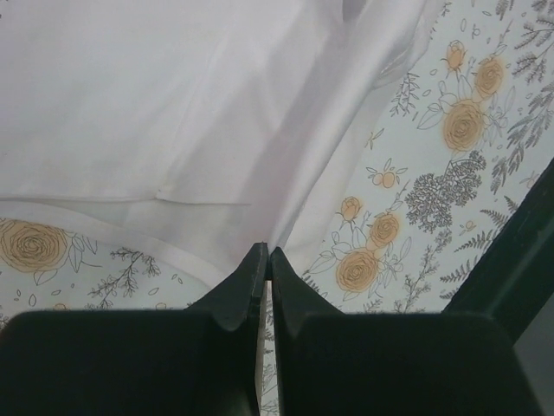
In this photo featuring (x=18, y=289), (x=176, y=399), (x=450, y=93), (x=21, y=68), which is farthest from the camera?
(x=450, y=93)

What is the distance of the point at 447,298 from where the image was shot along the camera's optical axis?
1.070 ft

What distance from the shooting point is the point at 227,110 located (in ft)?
0.721

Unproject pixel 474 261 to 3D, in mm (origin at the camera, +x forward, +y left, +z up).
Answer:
(322, -196, -48)

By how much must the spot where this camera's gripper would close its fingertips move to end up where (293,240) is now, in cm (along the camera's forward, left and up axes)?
(10.6, -1.9, -0.4)

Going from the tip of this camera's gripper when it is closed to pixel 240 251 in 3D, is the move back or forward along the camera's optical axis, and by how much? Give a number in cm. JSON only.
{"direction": "forward", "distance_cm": 10.1}

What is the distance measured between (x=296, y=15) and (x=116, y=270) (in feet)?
0.674

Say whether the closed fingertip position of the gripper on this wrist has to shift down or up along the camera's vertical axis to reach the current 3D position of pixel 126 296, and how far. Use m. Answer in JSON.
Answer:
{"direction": "down", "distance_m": 0.042}

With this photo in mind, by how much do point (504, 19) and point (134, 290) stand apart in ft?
1.123

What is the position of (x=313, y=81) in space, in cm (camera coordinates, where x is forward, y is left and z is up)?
(22.6, -2.9, 8.7)

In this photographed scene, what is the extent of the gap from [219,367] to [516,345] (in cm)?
46.1

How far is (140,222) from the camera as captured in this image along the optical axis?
0.225 meters

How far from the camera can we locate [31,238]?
209mm

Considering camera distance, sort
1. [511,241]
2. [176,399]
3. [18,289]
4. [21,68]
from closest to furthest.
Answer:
1. [176,399]
2. [21,68]
3. [18,289]
4. [511,241]

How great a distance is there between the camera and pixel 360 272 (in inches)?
11.32

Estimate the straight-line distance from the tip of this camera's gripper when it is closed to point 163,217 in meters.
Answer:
0.107

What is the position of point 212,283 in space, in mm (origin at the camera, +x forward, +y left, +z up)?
(252, 43, -54)

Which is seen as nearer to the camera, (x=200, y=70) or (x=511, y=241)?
(x=200, y=70)

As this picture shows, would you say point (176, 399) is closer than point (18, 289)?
Yes

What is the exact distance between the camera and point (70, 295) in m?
0.226

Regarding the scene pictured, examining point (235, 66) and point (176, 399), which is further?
point (235, 66)

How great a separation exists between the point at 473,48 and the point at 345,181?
142 millimetres

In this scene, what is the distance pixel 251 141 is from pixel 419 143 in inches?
5.38

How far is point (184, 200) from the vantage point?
229 millimetres

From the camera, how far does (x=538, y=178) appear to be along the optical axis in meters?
0.315

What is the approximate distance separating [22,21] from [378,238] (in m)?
0.275

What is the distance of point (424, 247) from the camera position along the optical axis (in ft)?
0.983
